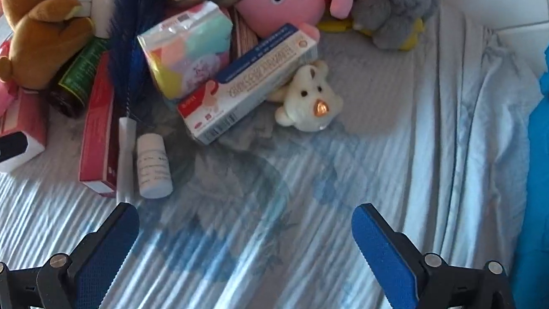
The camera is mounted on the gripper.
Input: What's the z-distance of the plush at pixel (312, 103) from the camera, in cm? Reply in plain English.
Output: The plush at pixel (312, 103) has a depth from the camera of 20.2cm.
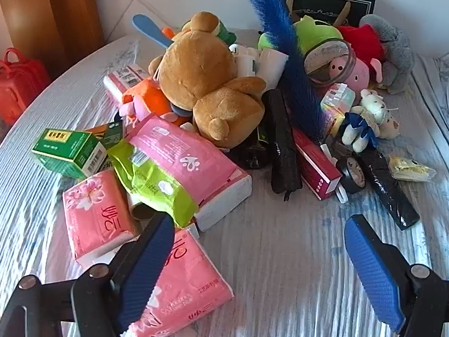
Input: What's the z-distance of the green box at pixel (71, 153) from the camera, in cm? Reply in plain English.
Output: The green box at pixel (71, 153) has a depth from the camera of 29.3cm.
